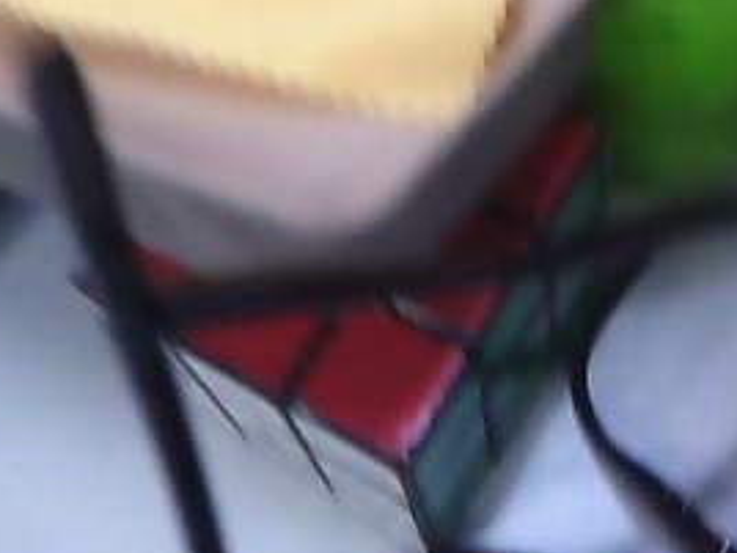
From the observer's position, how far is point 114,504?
225 millimetres

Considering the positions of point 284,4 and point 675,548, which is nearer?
point 284,4

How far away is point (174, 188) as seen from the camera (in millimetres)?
145

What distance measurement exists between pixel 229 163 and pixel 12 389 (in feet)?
0.355

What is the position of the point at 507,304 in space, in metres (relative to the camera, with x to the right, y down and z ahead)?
(0.019, 0.004, 0.175)

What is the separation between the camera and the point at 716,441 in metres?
0.214

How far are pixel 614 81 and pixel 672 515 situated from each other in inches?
2.82

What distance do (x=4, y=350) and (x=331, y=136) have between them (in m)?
0.112

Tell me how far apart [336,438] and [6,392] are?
9.5cm

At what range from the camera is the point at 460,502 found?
0.203 metres

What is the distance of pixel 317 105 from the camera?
6.50 inches

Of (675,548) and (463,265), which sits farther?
(675,548)

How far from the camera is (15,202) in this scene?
0.255 metres

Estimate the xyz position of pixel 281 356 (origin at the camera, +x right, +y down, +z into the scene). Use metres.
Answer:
(-0.012, 0.011, 0.171)

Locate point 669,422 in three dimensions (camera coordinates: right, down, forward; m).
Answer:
(0.049, 0.024, 0.217)

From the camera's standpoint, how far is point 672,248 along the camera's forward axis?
0.753ft

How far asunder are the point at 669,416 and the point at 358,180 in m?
0.094

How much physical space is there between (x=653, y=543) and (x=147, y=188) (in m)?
0.107

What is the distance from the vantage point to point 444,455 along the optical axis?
7.07 inches

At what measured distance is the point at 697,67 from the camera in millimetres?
179

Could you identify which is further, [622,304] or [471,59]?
[622,304]
